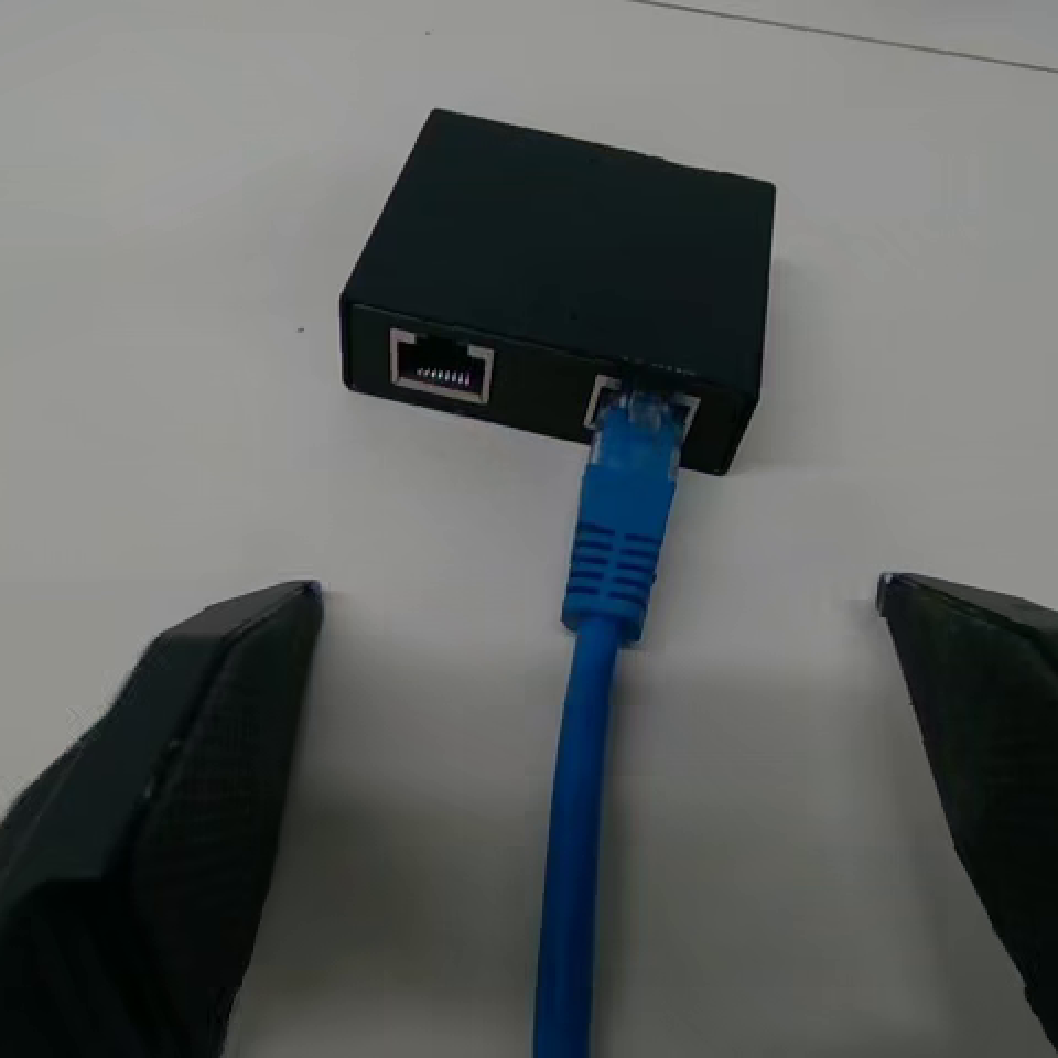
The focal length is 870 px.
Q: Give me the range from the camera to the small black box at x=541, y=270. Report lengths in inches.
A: 4.6 inches.
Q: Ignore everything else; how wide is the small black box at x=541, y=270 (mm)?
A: 54 millimeters.
